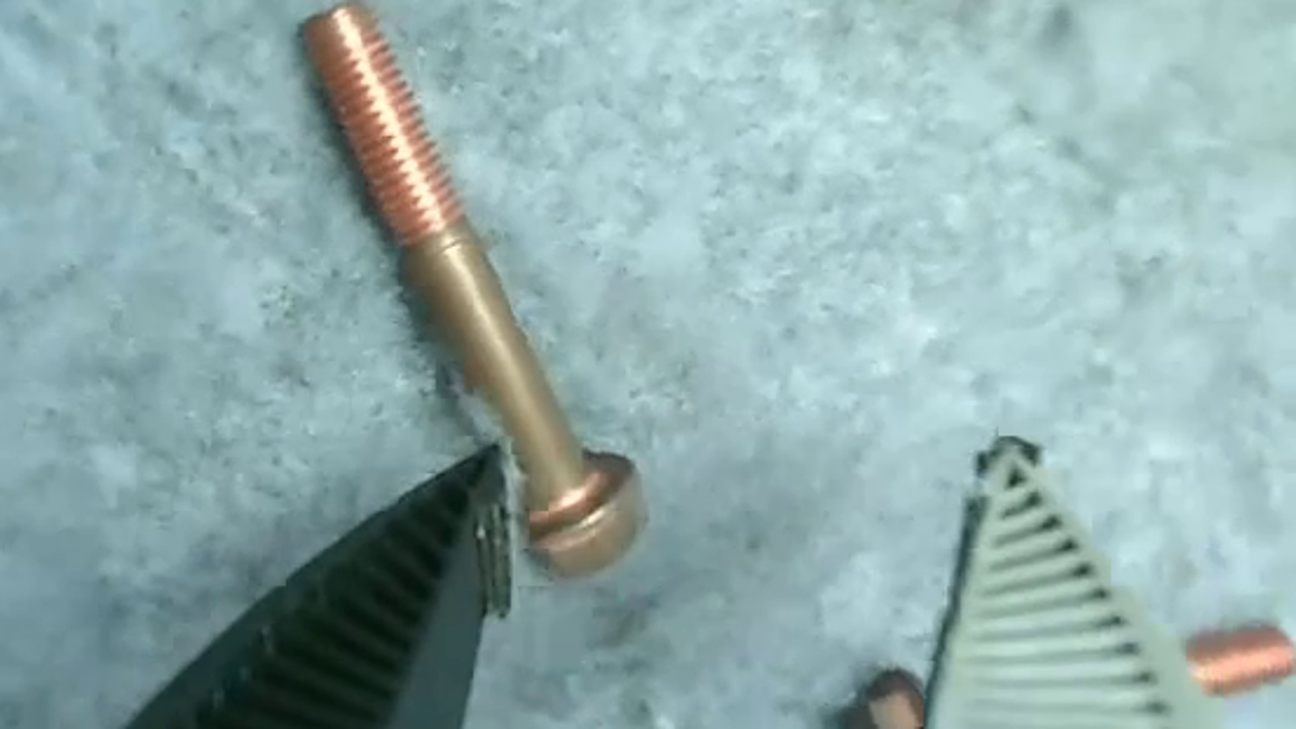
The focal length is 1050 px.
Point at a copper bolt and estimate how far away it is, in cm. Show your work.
Location: (467, 289)
Edge pixels: (347, 5), (607, 564)
Span in the image = √((607 - 347)² + (564 - 5)²) = 617 px
Physical span ≈ 7.5 cm
Depth = focal length · physical span / span in the image = 1050 · 7.5 / 617 = 12.8 cm
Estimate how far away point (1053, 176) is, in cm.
14.7
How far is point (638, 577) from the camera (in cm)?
15.2
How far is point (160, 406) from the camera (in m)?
0.134
